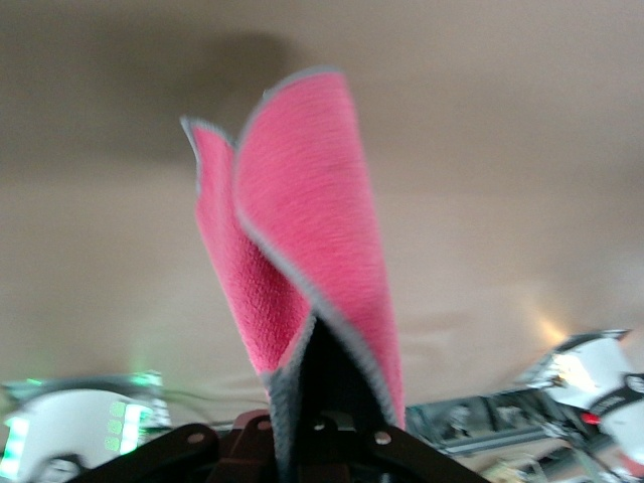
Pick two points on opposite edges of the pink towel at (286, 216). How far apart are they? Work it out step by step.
Real size: about 13.6 cm
Edges: (263, 101), (326, 408)
Size in pixels = sqrt((326 - 263)^2 + (408 - 101)^2) = 313 px
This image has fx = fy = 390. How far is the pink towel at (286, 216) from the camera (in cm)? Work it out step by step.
Distance = focal length * real size / size in pixels = 390 * 13.6 / 313 = 16.9 cm
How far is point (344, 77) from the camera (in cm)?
32.8
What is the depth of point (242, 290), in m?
0.177
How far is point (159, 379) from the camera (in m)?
0.612
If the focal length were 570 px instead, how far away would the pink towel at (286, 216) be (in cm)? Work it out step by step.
Distance = focal length * real size / size in pixels = 570 * 13.6 / 313 = 24.8 cm
